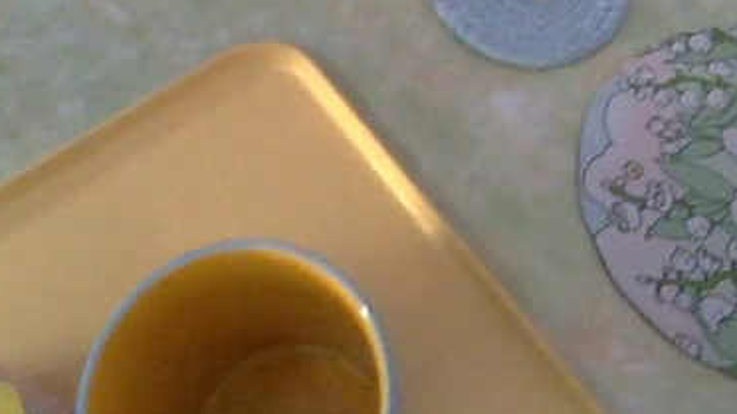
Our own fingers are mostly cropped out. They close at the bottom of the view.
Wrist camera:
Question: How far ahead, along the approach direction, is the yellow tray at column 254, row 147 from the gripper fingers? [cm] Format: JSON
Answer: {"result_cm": 25.7}

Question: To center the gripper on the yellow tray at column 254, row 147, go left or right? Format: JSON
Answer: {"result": "left"}

